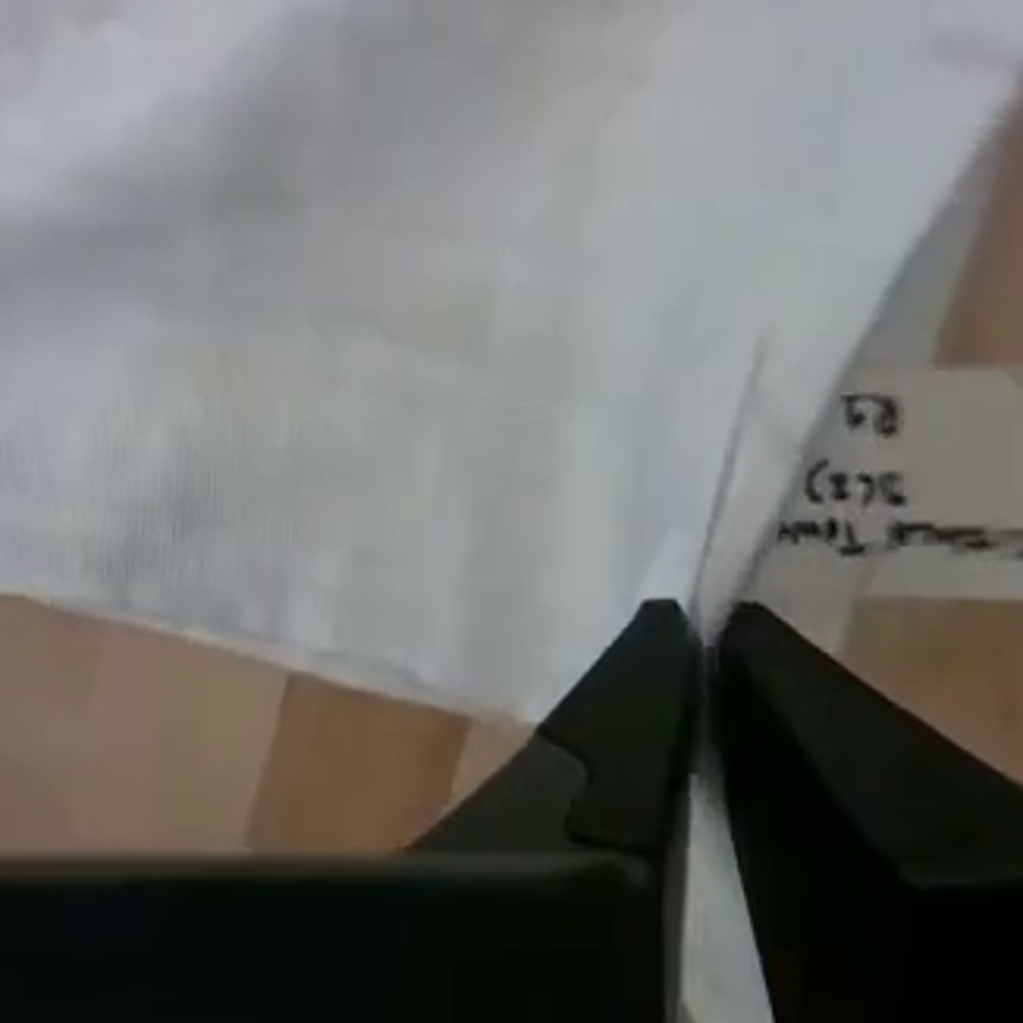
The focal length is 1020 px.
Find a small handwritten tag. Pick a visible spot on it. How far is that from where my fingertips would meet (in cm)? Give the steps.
Where the fingertips would meet: pixel (705, 645), depth ~ 11.0 cm
Small handwritten tag: pixel (933, 491), depth ~ 23.4 cm
Forward = object depth - fingertip depth = 23.4 - 11.0 = 12.4 cm
Right of the fingertips ~ 6.4 cm
Down from the fingertips ~ -1.4 cm
Straight-line distance = sqrt(forward**2 + right**2 + down**2) = sqrt(12.4**2 + 6.4**2 + (-1.4)**2) = 14.0 cm
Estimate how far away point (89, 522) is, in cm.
24.0
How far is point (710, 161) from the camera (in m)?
0.224
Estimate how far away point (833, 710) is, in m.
0.078
